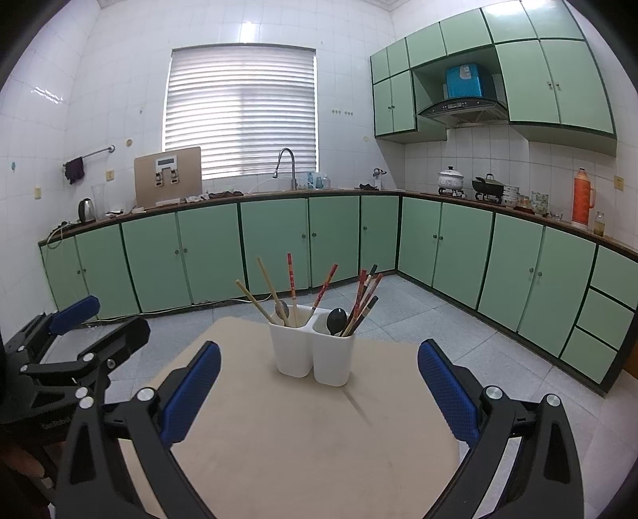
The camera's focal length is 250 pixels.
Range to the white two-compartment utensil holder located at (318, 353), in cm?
39.8 cm
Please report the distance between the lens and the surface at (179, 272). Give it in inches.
60.1 in
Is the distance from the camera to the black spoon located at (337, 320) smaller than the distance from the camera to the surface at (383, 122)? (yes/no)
yes
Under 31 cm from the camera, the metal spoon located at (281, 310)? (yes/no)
no
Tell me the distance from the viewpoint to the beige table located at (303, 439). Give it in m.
0.306 m
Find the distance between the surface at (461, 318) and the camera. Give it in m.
1.492 m
